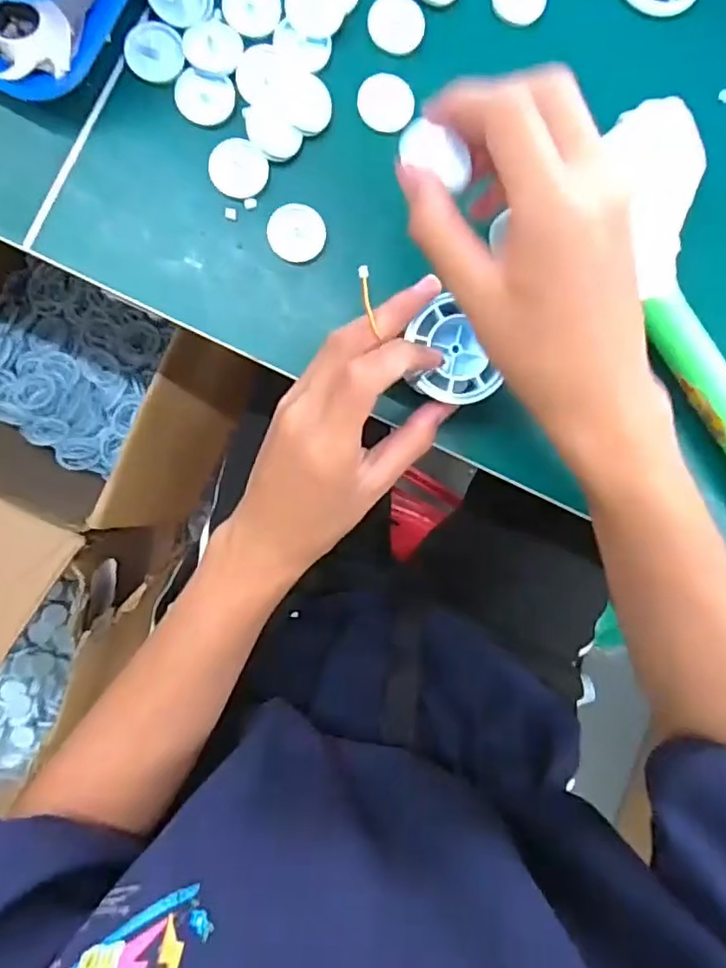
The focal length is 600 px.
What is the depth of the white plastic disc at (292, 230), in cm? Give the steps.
Endpoints: (265, 234), (327, 234)
Actual size ~ 3.5 cm
Size in the image = 327 - 265 = 62 px
Distance from the camera = focal length * actual size / size in the image = 600 * 3.5 / 62 = 33.9 cm
